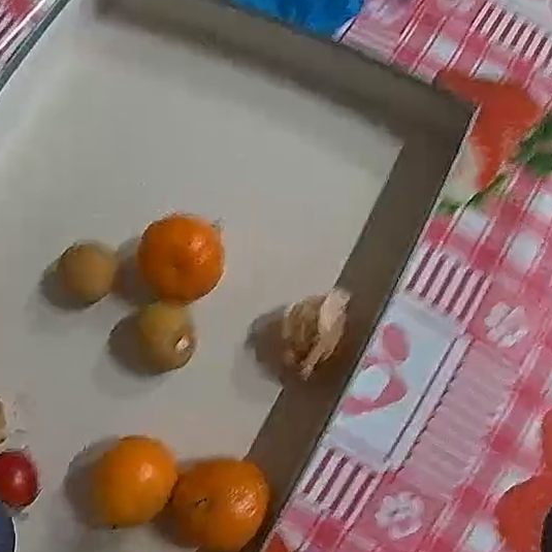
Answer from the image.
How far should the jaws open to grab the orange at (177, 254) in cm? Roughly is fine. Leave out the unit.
3
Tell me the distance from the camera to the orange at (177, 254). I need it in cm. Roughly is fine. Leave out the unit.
25
